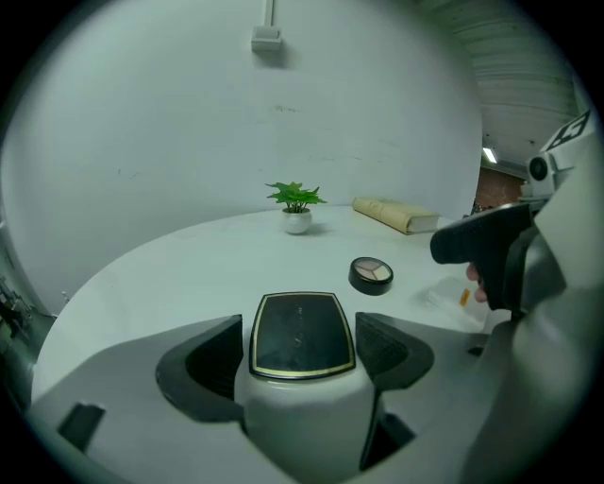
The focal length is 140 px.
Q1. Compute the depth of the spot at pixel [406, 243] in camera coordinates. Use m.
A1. 0.247

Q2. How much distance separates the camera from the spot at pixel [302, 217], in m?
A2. 0.253

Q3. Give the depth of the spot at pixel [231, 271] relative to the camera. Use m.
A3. 0.174

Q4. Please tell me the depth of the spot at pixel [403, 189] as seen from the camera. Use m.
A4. 0.566

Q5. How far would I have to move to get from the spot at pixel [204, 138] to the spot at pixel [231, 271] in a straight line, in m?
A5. 0.420

